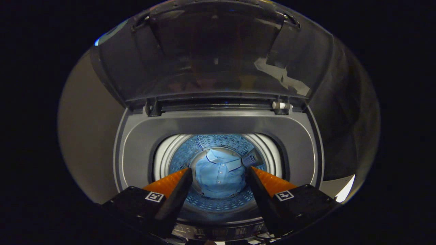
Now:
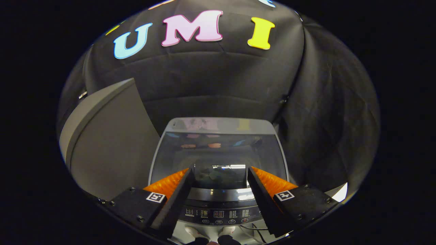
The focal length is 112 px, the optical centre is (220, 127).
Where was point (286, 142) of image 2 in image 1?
hidden
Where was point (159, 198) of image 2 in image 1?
on the gripper
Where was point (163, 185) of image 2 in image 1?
on the gripper
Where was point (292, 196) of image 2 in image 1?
on the gripper
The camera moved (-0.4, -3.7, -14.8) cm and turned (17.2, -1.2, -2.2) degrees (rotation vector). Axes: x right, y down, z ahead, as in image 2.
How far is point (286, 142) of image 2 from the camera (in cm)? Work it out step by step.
In image 1: hidden, so can't triangulate
Depth by eye: about 82.8 cm
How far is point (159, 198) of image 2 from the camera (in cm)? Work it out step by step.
In image 1: it moves with the camera, so can't triangulate
Depth by eye: about 6.2 cm
